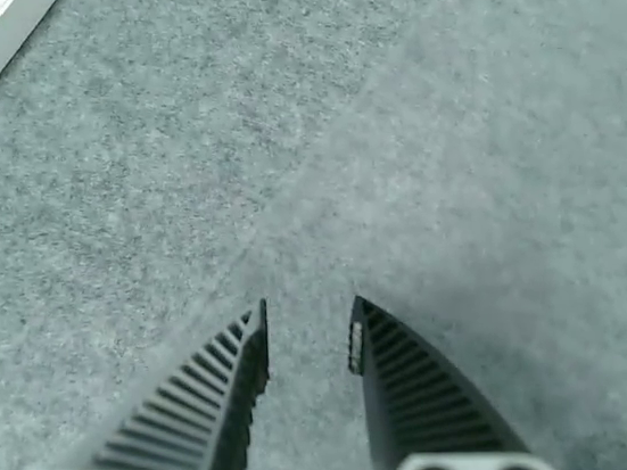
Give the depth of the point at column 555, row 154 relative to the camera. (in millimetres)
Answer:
about 252 millimetres
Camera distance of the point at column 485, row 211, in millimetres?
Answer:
about 243 millimetres
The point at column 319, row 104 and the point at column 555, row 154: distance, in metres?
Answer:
about 0.118 metres
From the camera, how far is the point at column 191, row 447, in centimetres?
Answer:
about 8.3 centimetres
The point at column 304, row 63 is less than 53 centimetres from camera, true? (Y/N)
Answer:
Y
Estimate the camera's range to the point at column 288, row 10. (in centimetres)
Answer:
about 26.8 centimetres
